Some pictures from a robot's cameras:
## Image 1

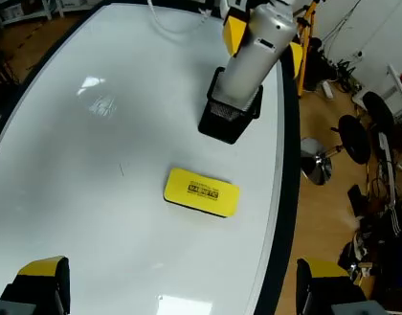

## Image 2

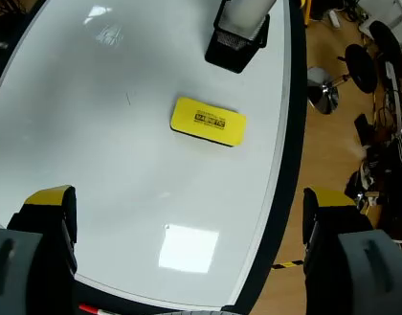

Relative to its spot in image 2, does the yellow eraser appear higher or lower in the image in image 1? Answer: Lower
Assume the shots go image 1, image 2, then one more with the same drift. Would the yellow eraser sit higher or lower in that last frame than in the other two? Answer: Higher
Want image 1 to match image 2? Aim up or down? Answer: Down
